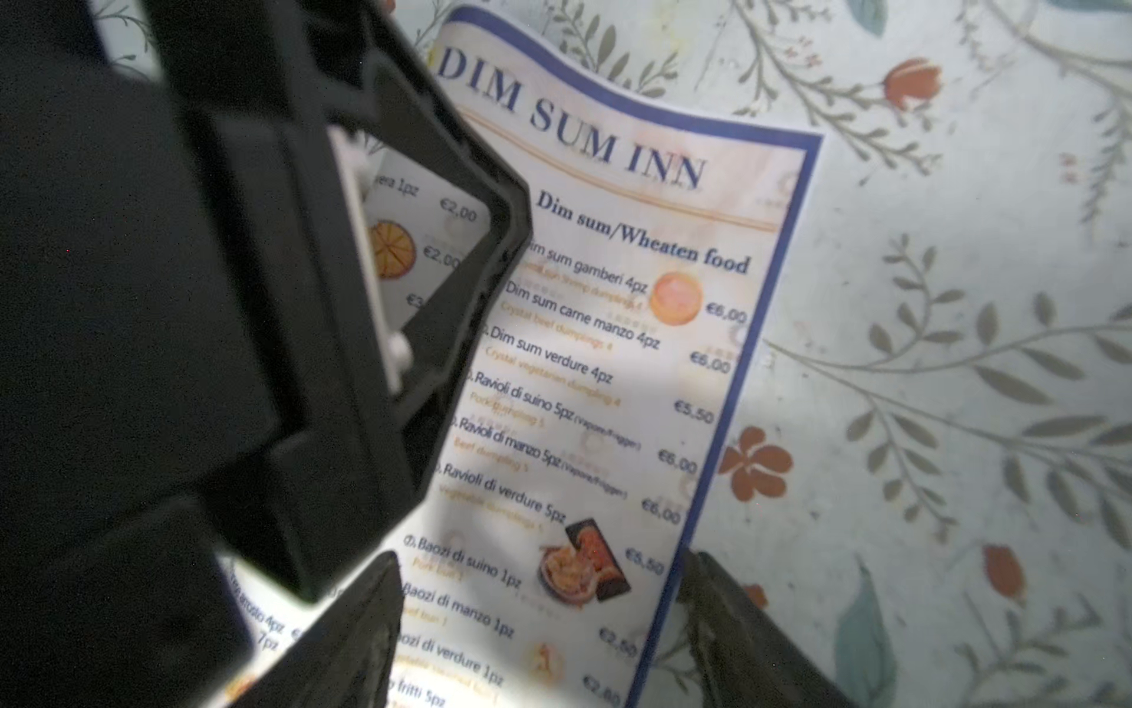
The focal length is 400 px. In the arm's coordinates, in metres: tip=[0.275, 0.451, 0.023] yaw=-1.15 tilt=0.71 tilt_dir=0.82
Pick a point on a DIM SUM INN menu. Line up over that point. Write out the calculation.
DIM SUM INN menu: pixel (548, 532)
Spot straight below the gripper: (564, 559)
Gap right in the image ≈ -0.005 m
Gap up in the image ≈ 0.006 m
Image right, in the arm's axes = (cos(yaw), sin(yaw)) = (cos(-1.15), sin(-1.15)) = (0.408, -0.913)
Image up, in the arm's axes = (-sin(yaw), cos(yaw)) = (0.913, 0.408)
Move = gap right × image right + gap up × image up = -0.005 × (0.408, -0.913) + 0.006 × (0.913, 0.408) = (0.003, 0.007) m
New position = tip + move = (0.275, 0.451) + (0.003, 0.007) = (0.278, 0.458) m
Length of the move = √(0.003² + 0.007²) = 0.008 m
Lined up before the move (within 0.02 m)? 0.008 < 0.02, so yes
